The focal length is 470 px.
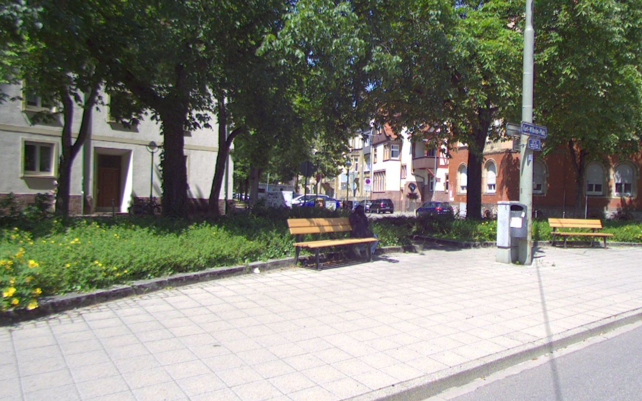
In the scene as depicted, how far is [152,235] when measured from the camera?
802cm

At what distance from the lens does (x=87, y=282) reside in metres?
5.76

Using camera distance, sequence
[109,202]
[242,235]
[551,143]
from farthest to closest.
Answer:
[551,143] → [109,202] → [242,235]

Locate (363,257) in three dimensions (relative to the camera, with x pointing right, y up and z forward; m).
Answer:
(0.87, -1.12, 9.59)

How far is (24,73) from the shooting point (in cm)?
1167

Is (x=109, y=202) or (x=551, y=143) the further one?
(x=551, y=143)

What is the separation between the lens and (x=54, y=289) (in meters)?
5.43

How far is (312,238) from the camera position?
31.7 ft

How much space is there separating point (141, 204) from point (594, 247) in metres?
18.6

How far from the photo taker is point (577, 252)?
1214 centimetres

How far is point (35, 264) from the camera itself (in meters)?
5.43

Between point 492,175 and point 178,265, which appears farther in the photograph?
point 492,175

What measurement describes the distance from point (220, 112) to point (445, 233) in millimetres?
14599

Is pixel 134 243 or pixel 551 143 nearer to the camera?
pixel 134 243

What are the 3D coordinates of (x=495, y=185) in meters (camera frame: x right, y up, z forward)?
(13.85, 1.16, 36.45)

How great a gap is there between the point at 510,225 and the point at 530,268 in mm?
1111

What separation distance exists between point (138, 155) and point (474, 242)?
2044 cm

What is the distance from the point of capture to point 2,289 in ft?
15.9

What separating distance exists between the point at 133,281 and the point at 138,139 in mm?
22557

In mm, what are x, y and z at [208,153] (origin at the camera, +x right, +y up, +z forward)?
(-6703, 2735, 29288)

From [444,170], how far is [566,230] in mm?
40161

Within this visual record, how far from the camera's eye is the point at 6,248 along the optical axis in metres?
5.63

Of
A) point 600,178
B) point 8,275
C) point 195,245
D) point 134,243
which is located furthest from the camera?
point 600,178
